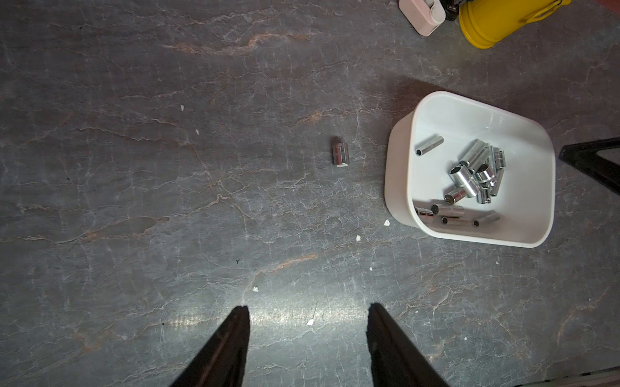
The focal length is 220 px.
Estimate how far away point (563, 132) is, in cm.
41.7
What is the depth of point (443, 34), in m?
0.349
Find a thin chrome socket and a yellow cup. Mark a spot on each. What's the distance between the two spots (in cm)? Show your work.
Thin chrome socket: at (463, 180), depth ~ 32.1 cm
Yellow cup: at (489, 19), depth ~ 32.7 cm
Difference across the image ~ 23.2 cm
Depth difference = 32.7 - 32.1 = 0.6 cm
Total distance = sqrt(difference across the image**2 + depth difference**2) = sqrt(23.2**2 + 0.6**2) = 23.2 cm
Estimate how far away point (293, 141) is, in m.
0.275
